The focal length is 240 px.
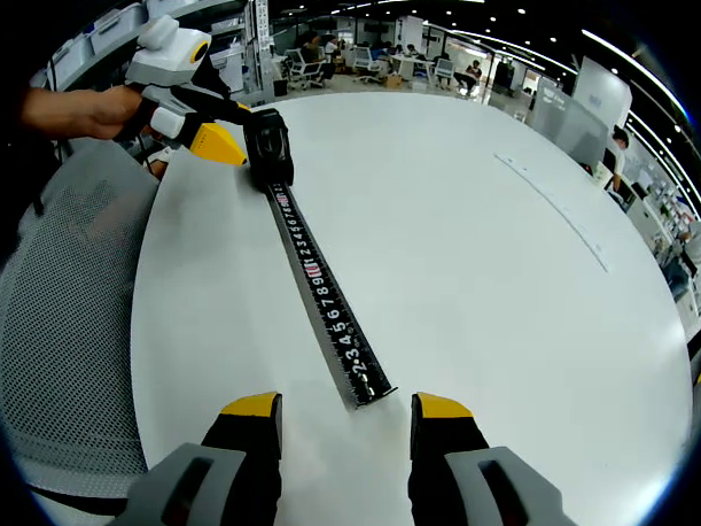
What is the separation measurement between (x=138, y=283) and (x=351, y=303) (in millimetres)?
215

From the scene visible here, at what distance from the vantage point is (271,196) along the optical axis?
23.9cm

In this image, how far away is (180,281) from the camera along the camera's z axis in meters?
0.179

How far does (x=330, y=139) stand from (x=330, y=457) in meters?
0.386

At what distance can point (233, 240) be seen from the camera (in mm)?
209

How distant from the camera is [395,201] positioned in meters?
0.249

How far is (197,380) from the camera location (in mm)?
130

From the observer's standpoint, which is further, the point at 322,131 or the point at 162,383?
the point at 322,131

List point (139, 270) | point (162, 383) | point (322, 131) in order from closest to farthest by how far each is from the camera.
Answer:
point (162, 383), point (139, 270), point (322, 131)

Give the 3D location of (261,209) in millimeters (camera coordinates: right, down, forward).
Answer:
(-92, -56, 236)

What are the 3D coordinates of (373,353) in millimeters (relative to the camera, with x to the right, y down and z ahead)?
(14, 54, 139)

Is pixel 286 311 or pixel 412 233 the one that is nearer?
pixel 286 311

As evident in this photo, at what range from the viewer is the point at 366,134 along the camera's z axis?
0.361m

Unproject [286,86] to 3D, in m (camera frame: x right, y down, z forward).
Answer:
(-1.009, -2.850, 3.058)

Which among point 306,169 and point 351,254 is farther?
point 306,169

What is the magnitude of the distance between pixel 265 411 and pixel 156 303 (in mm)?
162

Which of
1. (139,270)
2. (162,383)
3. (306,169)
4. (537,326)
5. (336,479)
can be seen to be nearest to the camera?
(336,479)

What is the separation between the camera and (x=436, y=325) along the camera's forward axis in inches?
6.52

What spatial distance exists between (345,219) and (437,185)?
13.3 centimetres

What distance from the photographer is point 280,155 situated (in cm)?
23.2

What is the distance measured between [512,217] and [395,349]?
23.0 cm

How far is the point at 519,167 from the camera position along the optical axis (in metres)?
0.356

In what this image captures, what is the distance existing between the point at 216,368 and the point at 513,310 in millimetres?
239
